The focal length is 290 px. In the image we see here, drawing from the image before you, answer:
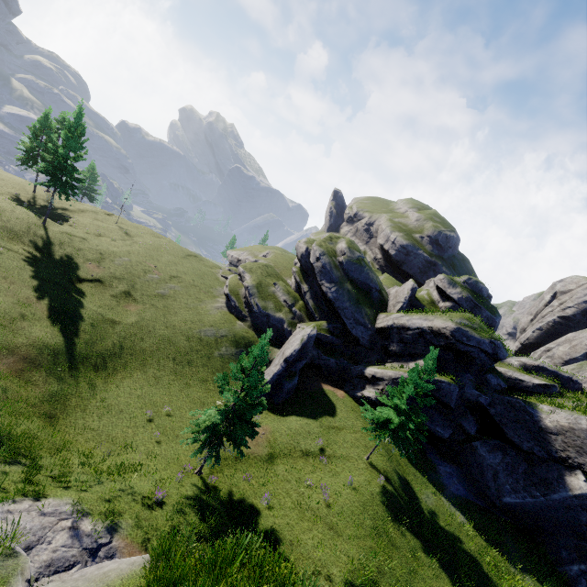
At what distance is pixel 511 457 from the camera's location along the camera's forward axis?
1013 inches

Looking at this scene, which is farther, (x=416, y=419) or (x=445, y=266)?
(x=445, y=266)

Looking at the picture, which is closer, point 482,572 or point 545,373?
point 482,572

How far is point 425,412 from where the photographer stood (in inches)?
1088

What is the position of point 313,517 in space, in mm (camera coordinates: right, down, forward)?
(1238, 14075, 18422)

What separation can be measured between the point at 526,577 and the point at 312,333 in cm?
2362

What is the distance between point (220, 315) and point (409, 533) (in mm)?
28595

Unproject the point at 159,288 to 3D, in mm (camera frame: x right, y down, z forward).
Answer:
(-17812, -669, 38906)

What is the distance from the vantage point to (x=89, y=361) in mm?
25062

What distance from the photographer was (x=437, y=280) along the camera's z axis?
123 ft

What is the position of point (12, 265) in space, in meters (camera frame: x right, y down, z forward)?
(-26.53, -2.64, 27.70)

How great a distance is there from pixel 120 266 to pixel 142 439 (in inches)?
1006

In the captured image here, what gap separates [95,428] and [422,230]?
195ft

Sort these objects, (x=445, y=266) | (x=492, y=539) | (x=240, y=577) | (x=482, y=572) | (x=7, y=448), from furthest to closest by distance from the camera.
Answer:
(x=445, y=266), (x=492, y=539), (x=482, y=572), (x=7, y=448), (x=240, y=577)

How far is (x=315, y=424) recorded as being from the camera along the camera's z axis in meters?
27.0

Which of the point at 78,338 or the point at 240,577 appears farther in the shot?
the point at 78,338

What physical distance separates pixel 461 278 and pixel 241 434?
33179 mm

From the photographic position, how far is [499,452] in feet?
86.9

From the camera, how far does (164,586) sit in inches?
245

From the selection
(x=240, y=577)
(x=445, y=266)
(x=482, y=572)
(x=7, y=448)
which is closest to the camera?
(x=240, y=577)

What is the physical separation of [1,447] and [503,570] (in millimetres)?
30931

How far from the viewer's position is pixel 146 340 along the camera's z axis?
30703 millimetres

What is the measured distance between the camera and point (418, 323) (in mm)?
28688
